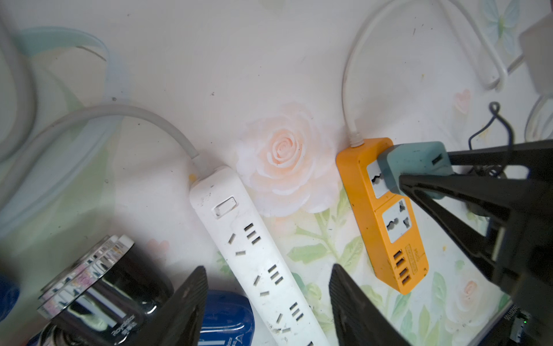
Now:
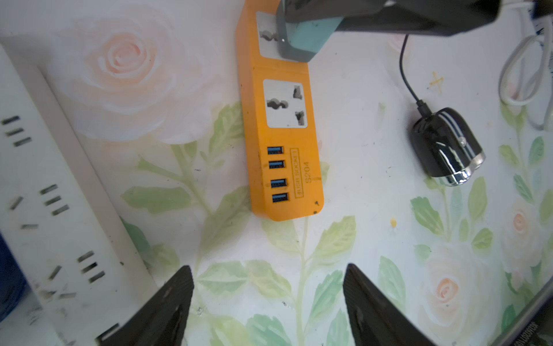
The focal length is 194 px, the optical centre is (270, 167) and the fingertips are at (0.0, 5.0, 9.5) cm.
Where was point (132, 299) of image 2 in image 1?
[317, 327]
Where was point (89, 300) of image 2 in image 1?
[297, 331]
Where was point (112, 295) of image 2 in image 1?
[308, 326]
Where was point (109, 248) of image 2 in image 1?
[303, 299]
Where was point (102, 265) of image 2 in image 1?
[301, 309]
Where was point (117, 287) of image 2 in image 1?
[310, 321]
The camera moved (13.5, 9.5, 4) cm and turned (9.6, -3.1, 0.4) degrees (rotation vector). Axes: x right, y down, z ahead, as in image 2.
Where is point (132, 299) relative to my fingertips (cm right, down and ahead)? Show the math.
Same point in image 1: (317, 327)
Lens distortion: small
With the camera's turn undone = (317, 327) rotated by (-9.6, 3.1, -0.4) degrees = (339, 394)
Disparity in x = 339 - 132 = 207 px
Pixels from centre = 339 - 270 = 69 px
Depth = (focal length * move right - pixels from centre * move ahead) / disparity = (194 * 13.5 - 69 * 4) / 207 = (2619 - 276) / 207 = 2343 / 207 = 11.3 cm
Right of the camera ~ -8.0 cm
Down from the camera ~ 7.2 cm
From the fingertips = (right, down, depth) - fingertips = (-8.0, 7.2, 11.3) - (0.0, 5.0, 9.5) = (-8.0, 2.2, 1.8) cm
Is that point where the fingertips would close? no
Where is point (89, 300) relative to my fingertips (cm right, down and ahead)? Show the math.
Same point in image 1: (297, 331)
Lens distortion: small
With the camera's turn undone = (297, 331) rotated by (-9.6, 3.1, -0.4) degrees = (315, 399)
Disparity in x = 315 - 89 = 226 px
Pixels from centre = 315 - 270 = 45 px
Depth = (focal length * move right - pixels from centre * move ahead) / disparity = (194 * 13.5 - 45 * 4) / 226 = (2619 - 180) / 226 = 2439 / 226 = 10.8 cm
Right of the camera ~ -10.1 cm
Down from the camera ~ 7.0 cm
From the fingertips = (right, down, depth) - fingertips = (-10.1, 7.0, 10.8) - (0.0, 5.0, 9.5) = (-10.1, 2.0, 1.3) cm
Is that point where the fingertips would close? no
